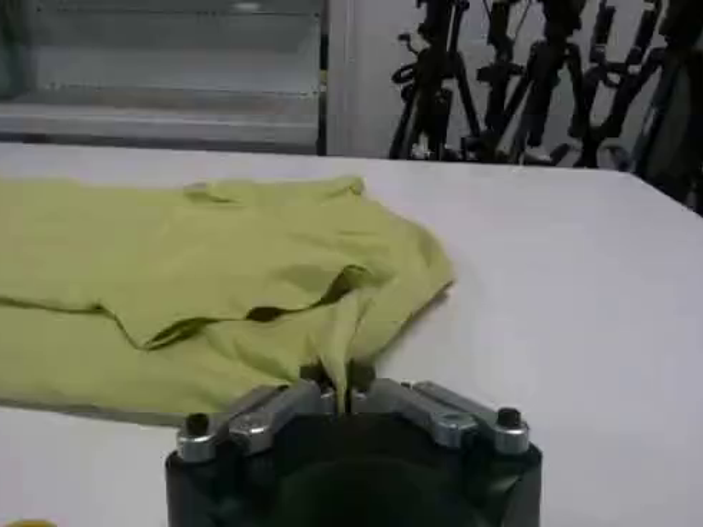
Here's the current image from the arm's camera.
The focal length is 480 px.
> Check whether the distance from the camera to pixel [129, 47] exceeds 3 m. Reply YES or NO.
NO
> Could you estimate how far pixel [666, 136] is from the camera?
About 1.150 m.
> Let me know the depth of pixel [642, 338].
0.294 m or so.
